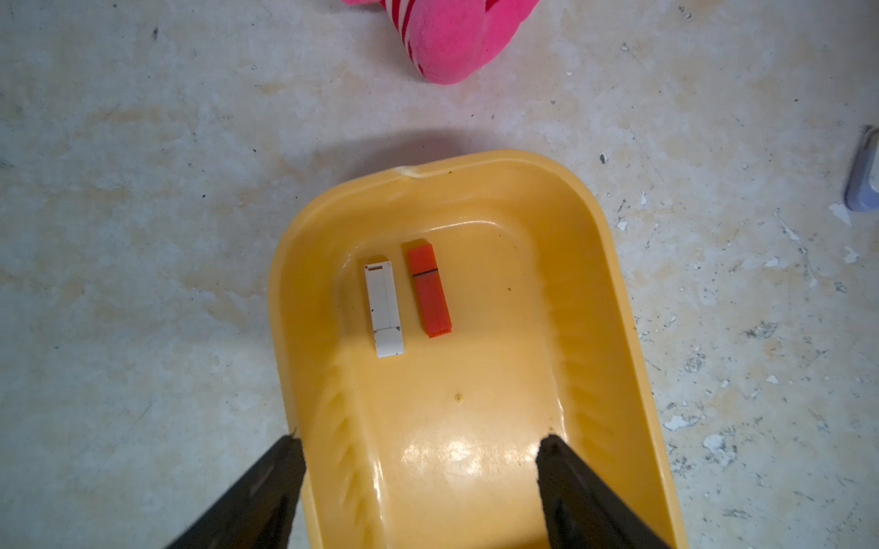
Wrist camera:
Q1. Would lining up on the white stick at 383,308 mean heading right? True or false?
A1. False

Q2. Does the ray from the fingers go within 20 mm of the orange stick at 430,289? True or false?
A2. True

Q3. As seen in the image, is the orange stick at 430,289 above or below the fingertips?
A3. The orange stick at 430,289 appears above the fingertips in the image.

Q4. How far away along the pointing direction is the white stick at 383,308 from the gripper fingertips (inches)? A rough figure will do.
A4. For the fingertips to be even with the white stick at 383,308, the arm must advance 4 in.

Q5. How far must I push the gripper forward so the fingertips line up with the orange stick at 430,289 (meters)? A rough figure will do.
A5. Along where the gripper points, the separation between its tips and the orange stick at 430,289 is 0.11 m.

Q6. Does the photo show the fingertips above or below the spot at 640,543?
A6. The fingertips appear above the spot at 640,543 in the photo.

